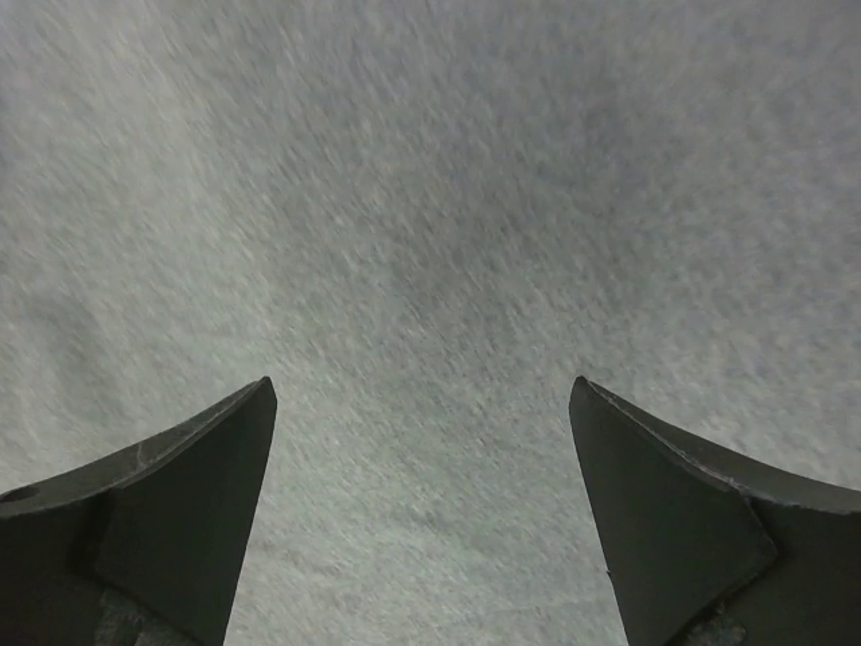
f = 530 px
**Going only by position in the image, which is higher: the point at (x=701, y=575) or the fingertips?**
The fingertips

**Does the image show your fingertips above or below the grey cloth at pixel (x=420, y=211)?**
Below

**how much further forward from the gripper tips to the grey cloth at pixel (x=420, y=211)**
Approximately 4.2 inches

